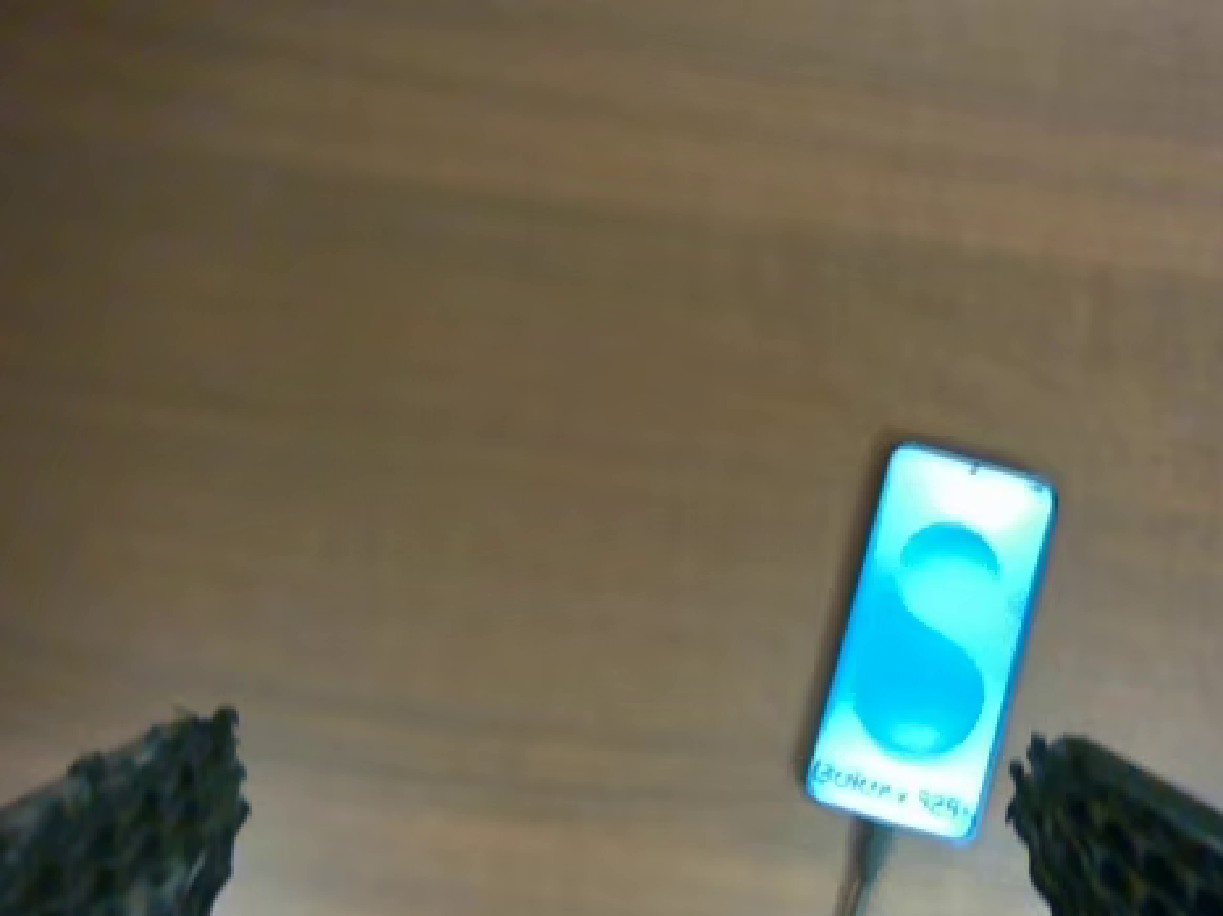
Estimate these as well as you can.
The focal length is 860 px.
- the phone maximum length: 0.156 m
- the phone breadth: 0.073 m
